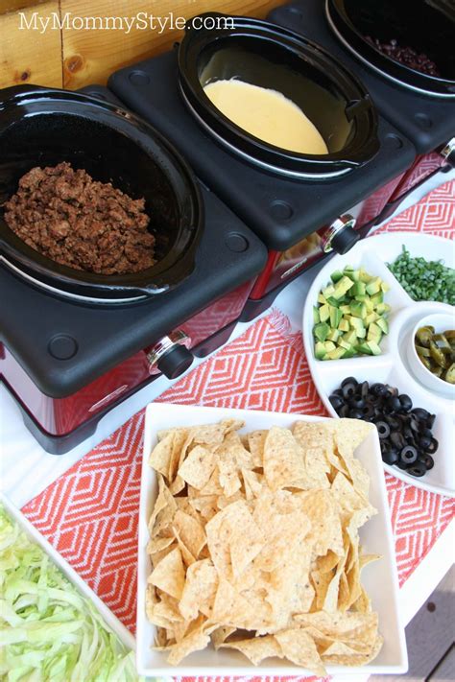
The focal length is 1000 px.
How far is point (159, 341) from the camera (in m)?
0.968
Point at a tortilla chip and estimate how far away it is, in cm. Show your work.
Position in the image: (323, 521)
Opposite edges: (313, 490), (335, 553)
Size in the image = sqrt((335 - 313)^2 + (553 - 490)^2) = 67 px
Real size ≈ 6.4 cm
Distance = focal length * real size / size in the image = 1000 * 6.4 / 67 = 95.5 cm
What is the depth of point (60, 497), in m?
1.038
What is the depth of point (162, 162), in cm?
101.2
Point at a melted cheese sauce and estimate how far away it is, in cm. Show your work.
Position in the image: (266, 115)
Opposite edges: (207, 84), (327, 150)
Size in the image = sqrt((327 - 207)^2 + (150 - 84)^2) = 137 px
Real size ≈ 15.9 cm
Distance = focal length * real size / size in the image = 1000 * 15.9 / 137 = 116.1 cm
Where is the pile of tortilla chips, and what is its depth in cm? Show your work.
Position in the image: (261, 544)
Opposite edges: (230, 419), (298, 665)
Size in the image = sqrt((298 - 230)^2 + (665 - 419)^2) = 255 px
Real size ≈ 24.0 cm
Distance = focal length * real size / size in the image = 1000 * 24.0 / 255 = 94.1 cm
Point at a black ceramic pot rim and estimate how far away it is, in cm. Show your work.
Position in the image: (255, 145)
Opposite edges: (180, 45), (372, 156)
Size in the image = sqrt((372 - 180)^2 + (156 - 45)^2) = 222 px
Real size ≈ 24.0 cm
Distance = focal length * real size / size in the image = 1000 * 24.0 / 222 = 108.1 cm
